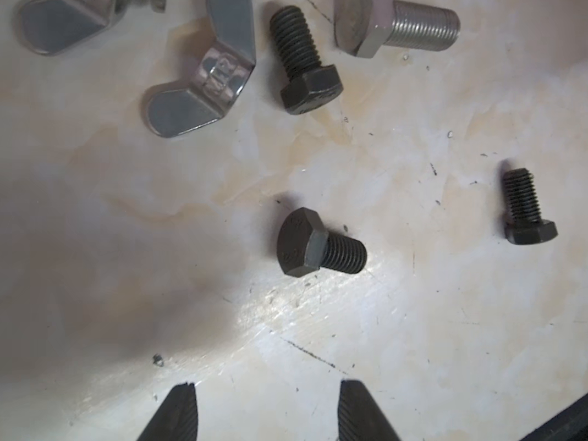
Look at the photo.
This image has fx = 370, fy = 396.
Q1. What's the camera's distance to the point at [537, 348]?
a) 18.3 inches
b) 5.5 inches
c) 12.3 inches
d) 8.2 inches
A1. d

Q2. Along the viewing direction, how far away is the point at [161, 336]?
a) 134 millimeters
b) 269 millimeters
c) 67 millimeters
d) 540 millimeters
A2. a

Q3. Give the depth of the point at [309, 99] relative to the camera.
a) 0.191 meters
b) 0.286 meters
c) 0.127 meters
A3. c

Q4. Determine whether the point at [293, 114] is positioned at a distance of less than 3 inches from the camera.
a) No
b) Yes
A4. a

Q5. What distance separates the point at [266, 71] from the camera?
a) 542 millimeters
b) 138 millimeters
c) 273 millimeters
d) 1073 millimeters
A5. b

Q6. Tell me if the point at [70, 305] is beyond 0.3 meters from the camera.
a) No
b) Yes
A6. a

